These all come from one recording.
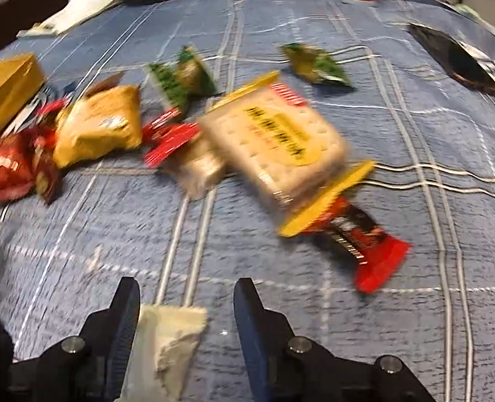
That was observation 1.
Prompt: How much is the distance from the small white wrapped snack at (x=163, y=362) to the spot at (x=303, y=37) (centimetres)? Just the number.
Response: 32.7

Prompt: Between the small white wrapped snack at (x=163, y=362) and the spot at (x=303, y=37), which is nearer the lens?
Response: small white wrapped snack at (x=163, y=362)

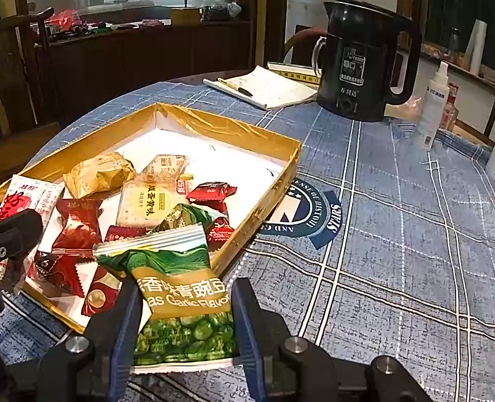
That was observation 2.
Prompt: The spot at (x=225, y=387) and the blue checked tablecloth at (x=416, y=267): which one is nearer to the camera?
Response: spot at (x=225, y=387)

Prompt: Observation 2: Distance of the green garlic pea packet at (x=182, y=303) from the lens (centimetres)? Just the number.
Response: 10.6

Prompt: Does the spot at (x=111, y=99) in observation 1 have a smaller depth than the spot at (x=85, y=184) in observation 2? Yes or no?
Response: Yes.

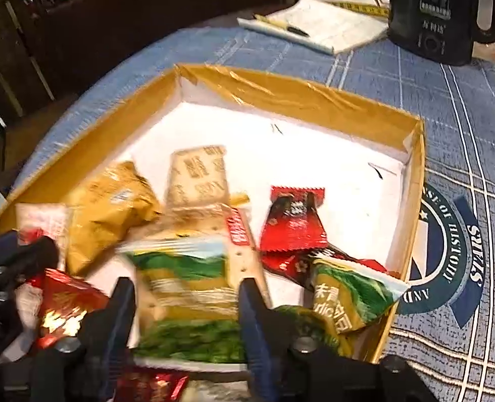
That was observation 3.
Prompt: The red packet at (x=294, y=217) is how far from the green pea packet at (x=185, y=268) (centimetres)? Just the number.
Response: 6.7

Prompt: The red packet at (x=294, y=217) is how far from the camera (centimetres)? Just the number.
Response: 17.3

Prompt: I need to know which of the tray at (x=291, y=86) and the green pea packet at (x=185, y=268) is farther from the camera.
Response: tray

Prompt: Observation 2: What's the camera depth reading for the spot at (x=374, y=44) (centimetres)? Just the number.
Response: 50.5

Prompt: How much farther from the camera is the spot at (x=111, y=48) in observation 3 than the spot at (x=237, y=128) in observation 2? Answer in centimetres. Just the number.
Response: 63.2

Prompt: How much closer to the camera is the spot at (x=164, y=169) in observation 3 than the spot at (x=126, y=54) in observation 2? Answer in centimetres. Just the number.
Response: 98.8

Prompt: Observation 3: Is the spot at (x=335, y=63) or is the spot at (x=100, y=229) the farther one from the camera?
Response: spot at (x=335, y=63)

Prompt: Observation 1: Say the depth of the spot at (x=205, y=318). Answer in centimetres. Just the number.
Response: 13.7

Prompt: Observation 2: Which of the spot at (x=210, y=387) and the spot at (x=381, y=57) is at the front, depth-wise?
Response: spot at (x=210, y=387)

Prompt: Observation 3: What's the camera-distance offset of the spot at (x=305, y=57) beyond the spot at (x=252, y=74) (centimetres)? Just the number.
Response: 11.0

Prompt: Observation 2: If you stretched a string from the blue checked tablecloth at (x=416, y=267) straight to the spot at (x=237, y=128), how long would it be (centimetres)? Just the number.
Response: 27.5

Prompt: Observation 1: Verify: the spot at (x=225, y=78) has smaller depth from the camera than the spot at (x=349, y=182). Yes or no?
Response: No.

